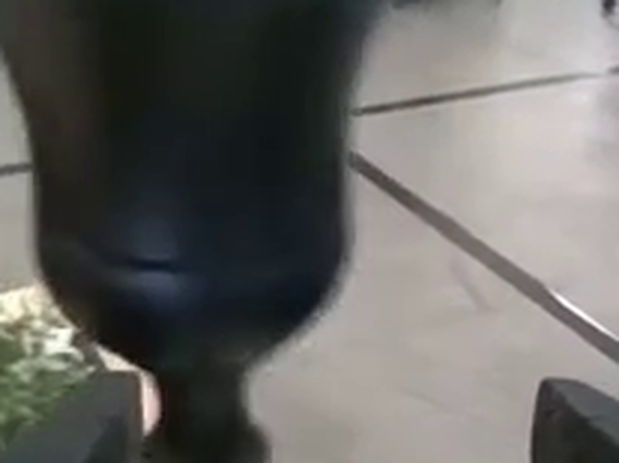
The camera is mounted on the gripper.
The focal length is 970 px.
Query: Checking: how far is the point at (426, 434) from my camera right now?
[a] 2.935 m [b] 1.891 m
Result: b
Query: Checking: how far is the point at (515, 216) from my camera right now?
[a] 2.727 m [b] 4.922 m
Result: a
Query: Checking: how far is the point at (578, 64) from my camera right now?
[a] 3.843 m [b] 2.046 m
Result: a
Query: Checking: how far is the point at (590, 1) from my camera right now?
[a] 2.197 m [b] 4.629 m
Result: b
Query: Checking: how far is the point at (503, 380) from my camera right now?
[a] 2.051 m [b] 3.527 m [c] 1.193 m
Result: a
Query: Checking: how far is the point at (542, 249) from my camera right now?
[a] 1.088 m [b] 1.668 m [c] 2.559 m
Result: c
